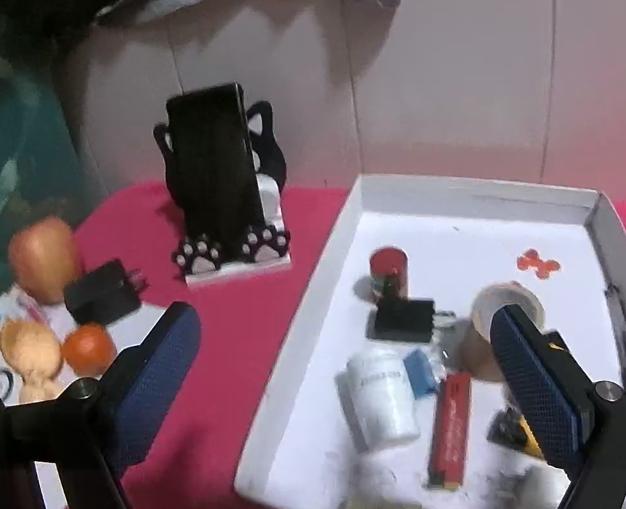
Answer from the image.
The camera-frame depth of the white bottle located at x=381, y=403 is 20.9cm.
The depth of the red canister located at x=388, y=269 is 27.8cm.
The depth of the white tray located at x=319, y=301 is 29.1cm.
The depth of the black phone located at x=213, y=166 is 34.0cm.
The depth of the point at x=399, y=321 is 26.8cm.
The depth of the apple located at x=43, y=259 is 31.3cm.
